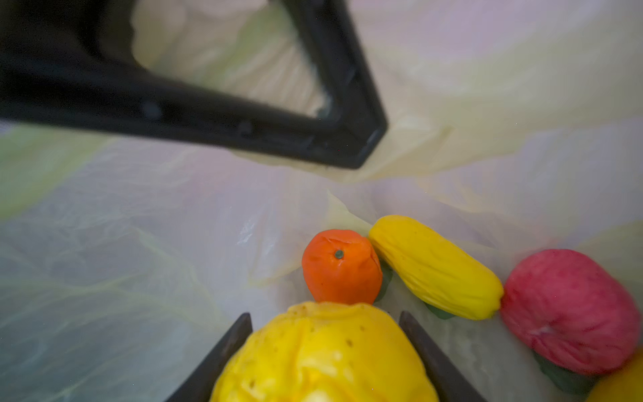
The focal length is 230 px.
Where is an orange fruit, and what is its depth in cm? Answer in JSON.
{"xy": [340, 267], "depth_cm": 19.1}
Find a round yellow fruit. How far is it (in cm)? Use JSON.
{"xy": [323, 358], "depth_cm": 6.0}
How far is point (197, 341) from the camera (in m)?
0.232
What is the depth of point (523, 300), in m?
0.155
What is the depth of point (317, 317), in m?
0.072
